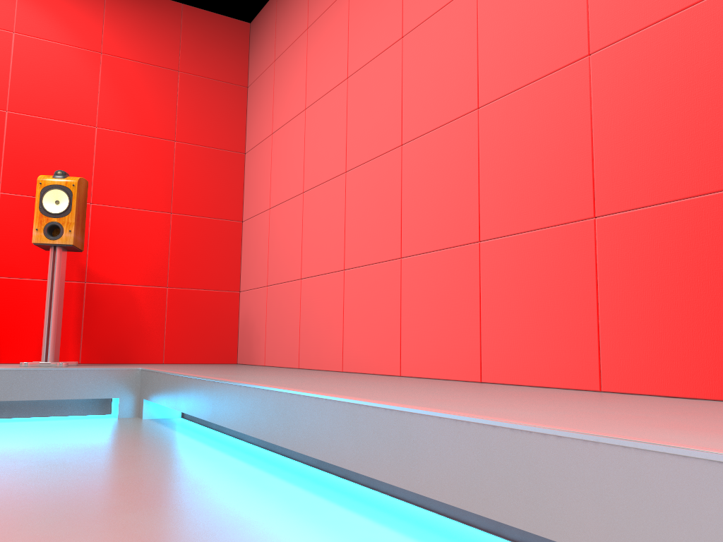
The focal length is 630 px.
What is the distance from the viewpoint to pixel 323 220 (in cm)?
334

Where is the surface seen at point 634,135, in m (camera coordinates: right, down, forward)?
(0.75, -0.38, 1.73)

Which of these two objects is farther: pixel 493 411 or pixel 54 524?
pixel 54 524

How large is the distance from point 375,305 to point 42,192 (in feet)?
6.30

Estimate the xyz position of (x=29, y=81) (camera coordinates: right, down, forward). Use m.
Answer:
(-2.03, -1.16, 3.83)

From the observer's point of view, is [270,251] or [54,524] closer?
[54,524]

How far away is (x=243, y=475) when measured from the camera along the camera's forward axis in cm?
178

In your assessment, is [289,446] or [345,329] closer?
[289,446]

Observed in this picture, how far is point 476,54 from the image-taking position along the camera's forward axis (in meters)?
2.35

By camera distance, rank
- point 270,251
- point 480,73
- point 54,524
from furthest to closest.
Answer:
point 270,251 → point 480,73 → point 54,524

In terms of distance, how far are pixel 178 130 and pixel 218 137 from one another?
28 centimetres

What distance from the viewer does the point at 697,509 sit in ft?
2.29

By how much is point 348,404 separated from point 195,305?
3.04 meters

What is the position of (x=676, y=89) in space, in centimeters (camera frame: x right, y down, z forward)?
(82, -47, 163)

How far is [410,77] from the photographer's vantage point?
272 cm

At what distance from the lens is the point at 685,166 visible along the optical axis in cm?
159

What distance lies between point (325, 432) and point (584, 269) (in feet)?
3.00

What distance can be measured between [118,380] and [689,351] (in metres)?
2.64

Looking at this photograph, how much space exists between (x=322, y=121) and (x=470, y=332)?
1.70m

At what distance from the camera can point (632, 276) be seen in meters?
1.70

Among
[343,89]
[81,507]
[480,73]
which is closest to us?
[81,507]

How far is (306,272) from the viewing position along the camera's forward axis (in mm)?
3473

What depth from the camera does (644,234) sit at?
5.51 ft
